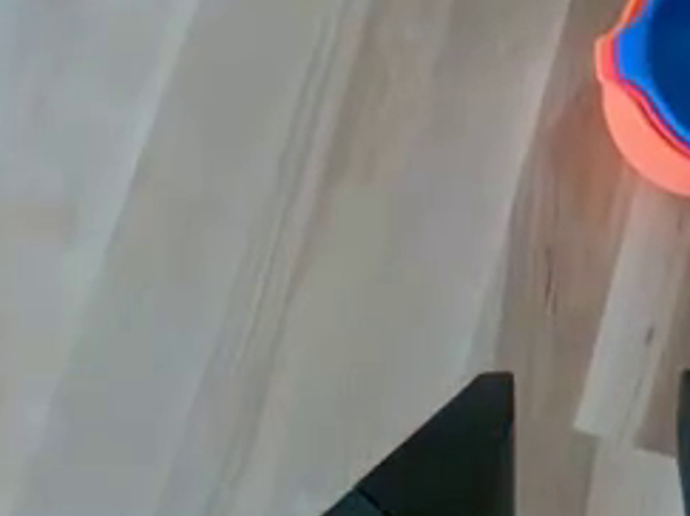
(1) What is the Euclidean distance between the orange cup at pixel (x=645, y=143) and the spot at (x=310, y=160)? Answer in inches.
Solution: Approximately 4.8 in.
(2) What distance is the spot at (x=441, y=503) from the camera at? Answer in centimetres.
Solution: 7.2 cm from the camera.
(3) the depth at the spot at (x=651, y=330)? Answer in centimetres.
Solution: It's about 32.9 cm away.
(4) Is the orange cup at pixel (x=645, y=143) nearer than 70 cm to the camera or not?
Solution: yes
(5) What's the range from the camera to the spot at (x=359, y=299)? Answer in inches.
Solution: Somewhere near 13.4 in.
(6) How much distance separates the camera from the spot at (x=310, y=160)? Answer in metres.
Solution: 0.349 m or so.
